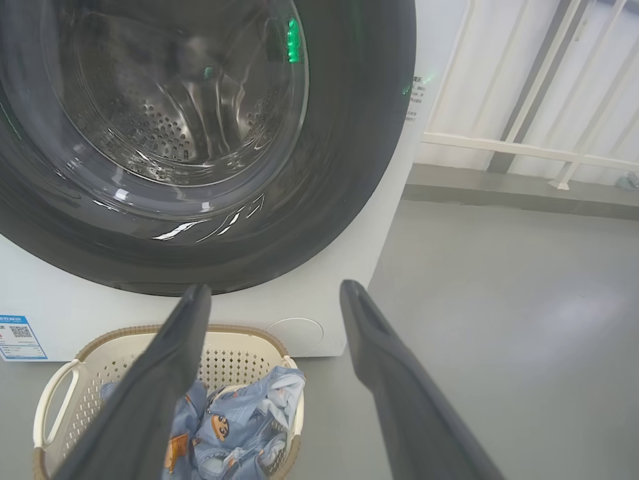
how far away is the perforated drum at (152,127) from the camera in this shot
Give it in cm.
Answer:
36.5 cm
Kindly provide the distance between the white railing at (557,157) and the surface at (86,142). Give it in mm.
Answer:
1636 mm
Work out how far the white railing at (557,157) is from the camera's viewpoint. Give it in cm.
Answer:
140.4 cm
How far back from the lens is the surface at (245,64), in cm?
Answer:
33.6 cm
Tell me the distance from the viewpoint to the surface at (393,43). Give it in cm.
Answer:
28.0 cm
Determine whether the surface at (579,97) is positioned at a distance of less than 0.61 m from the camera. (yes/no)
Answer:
no
